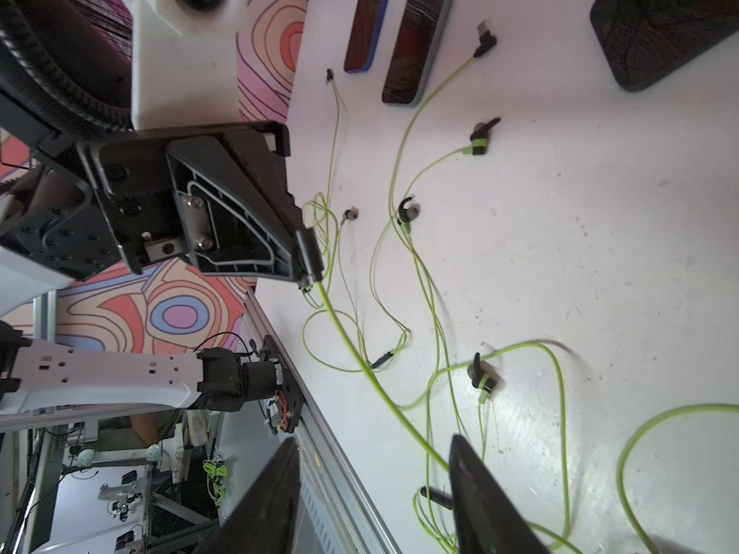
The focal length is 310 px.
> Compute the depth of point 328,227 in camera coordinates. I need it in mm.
489mm
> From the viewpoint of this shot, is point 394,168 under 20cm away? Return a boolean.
false
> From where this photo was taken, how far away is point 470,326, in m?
0.263m
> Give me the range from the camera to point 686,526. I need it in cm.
15.3cm
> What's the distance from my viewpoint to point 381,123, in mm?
393mm
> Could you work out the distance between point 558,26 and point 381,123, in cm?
20.9cm
